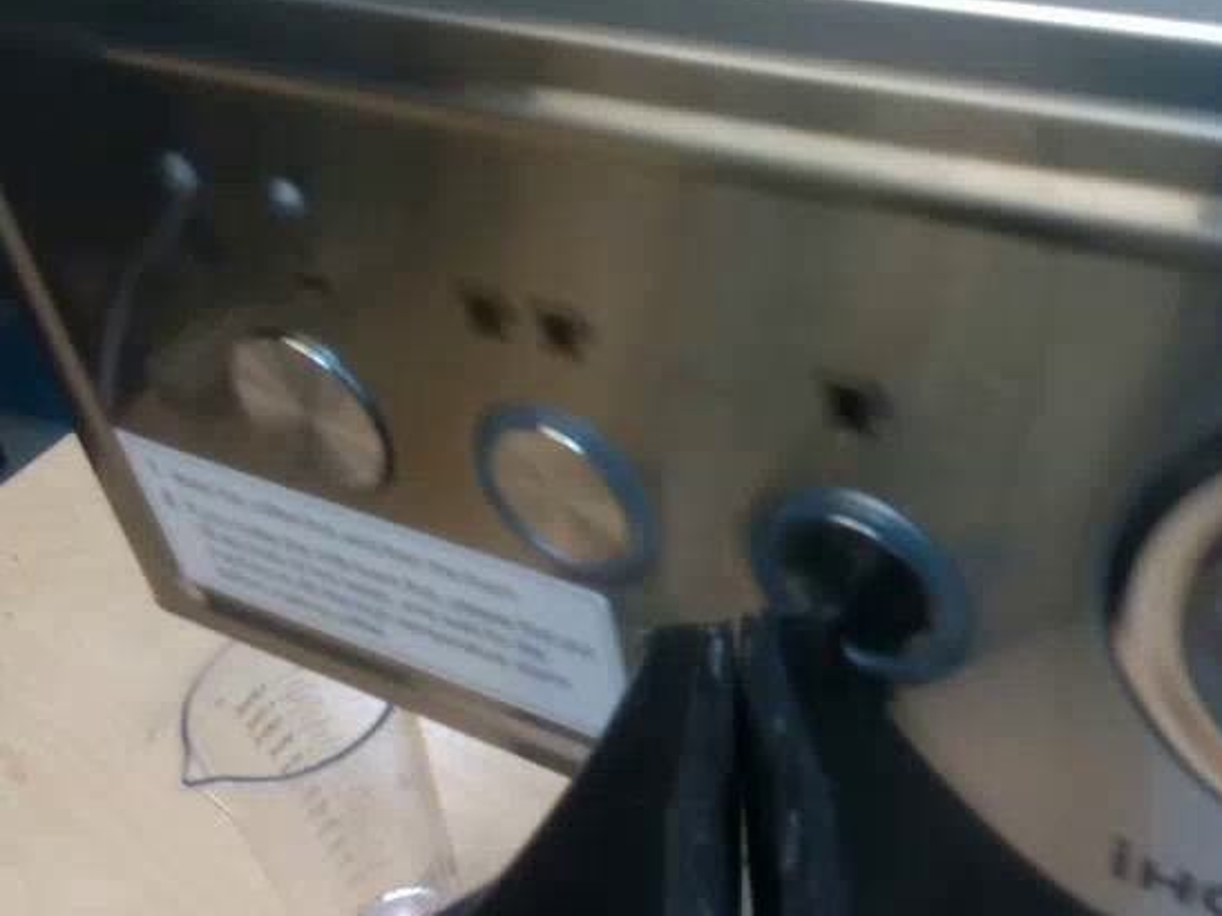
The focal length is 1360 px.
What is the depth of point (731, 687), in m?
0.106
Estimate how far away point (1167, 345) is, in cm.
8.9
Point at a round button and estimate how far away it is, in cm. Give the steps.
Pixel: (296, 392)
Edge pixels: (251, 338), (374, 486)
Size in the image = sqrt((374 - 251)^2 + (486 - 338)^2) = 192 px
Physical size: about 1.9 cm
Distance = focal length * physical size / size in the image = 1360 * 1.9 / 192 = 13.5 cm
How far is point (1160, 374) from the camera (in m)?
0.090
